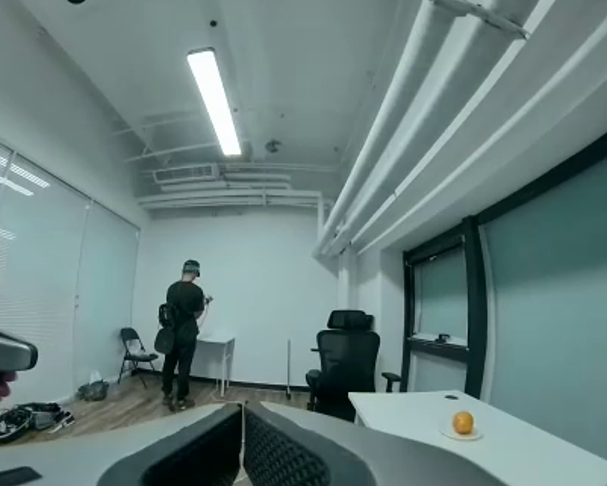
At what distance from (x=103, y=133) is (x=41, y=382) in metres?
3.076

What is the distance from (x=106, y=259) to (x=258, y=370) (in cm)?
264.5

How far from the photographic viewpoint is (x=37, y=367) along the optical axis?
989 millimetres

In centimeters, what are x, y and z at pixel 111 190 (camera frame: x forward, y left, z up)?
(241.3, 249.9, 84.3)

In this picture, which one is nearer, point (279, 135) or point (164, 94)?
point (164, 94)

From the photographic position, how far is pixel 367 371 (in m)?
1.727

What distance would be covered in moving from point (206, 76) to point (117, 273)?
2.665 m

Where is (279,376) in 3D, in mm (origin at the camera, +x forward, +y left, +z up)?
(2920, 279, -1896)

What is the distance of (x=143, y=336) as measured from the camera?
2709 mm

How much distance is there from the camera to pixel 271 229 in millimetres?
3572

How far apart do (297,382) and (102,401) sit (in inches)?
101.55

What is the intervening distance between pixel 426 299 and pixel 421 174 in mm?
1174

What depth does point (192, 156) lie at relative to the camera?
3209 millimetres

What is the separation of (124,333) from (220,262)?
1753 mm

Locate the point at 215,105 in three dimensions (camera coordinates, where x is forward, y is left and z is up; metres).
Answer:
(1.820, 0.697, 1.241)

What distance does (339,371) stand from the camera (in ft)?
5.679

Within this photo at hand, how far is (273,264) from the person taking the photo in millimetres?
3409

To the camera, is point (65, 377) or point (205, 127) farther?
point (205, 127)

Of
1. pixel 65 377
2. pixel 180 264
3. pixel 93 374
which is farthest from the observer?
pixel 180 264

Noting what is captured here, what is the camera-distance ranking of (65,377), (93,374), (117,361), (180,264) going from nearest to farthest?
(65,377) < (93,374) < (117,361) < (180,264)

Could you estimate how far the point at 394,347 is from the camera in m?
2.170

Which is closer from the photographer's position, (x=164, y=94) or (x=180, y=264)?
(x=164, y=94)

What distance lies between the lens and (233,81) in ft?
7.055
